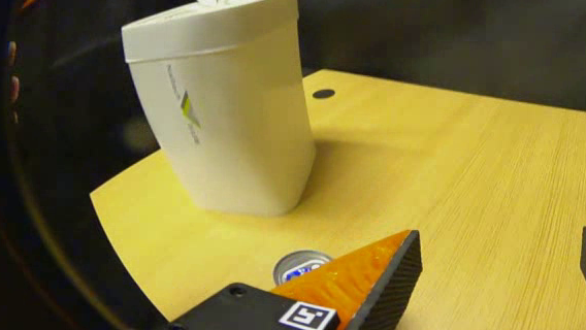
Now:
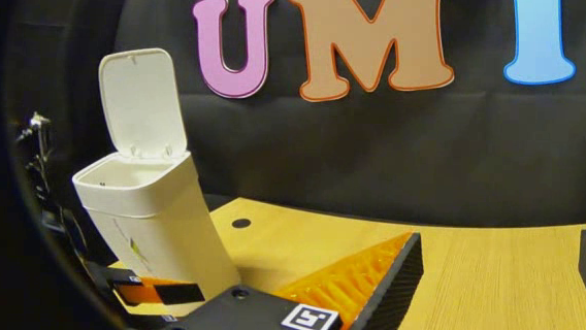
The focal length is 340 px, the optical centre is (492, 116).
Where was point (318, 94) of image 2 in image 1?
out of view
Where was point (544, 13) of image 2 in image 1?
out of view
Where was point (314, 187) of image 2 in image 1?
[418, 52]
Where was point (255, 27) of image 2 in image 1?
out of view
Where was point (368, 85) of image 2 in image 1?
out of view
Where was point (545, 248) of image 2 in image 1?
out of view
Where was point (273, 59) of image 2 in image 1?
out of view
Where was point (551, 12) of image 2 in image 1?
out of view
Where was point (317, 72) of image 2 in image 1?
out of view
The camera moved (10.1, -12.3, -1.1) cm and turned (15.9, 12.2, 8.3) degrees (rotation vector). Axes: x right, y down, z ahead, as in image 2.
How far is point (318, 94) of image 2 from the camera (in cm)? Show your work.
In image 1: out of view, so can't triangulate
Estimated depth ≈ 70.3 cm
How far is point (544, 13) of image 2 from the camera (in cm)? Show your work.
In image 1: out of view, so can't triangulate
Estimated depth ≈ 70.3 cm
